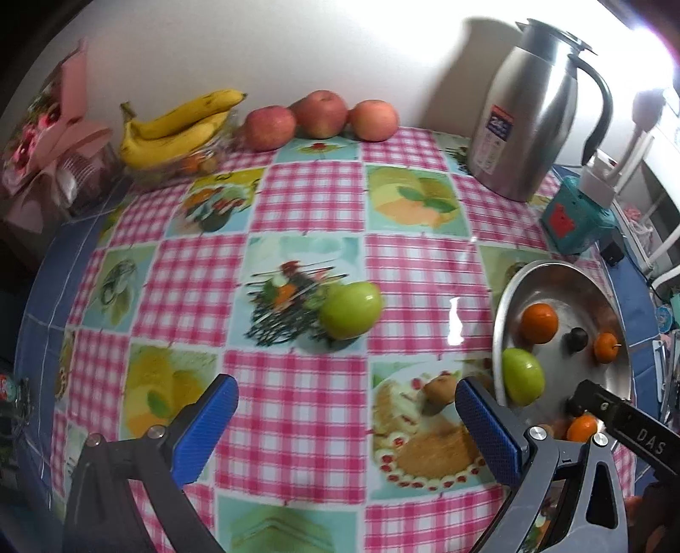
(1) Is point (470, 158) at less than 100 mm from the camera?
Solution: No.
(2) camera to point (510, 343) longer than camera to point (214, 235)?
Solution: No.
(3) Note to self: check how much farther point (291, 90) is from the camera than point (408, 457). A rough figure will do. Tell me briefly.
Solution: Relative to point (408, 457), point (291, 90) is further back by 141 mm.
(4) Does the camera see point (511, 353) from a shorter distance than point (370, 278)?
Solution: Yes.
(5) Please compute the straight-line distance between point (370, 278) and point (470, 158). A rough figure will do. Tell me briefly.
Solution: The direct distance between point (370, 278) and point (470, 158) works out to 256 mm.
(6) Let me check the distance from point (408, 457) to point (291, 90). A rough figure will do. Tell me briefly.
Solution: The actual distance between point (408, 457) and point (291, 90) is close to 499 mm.
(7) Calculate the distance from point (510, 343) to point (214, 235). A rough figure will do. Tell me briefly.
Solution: Point (510, 343) and point (214, 235) are 329 mm apart.
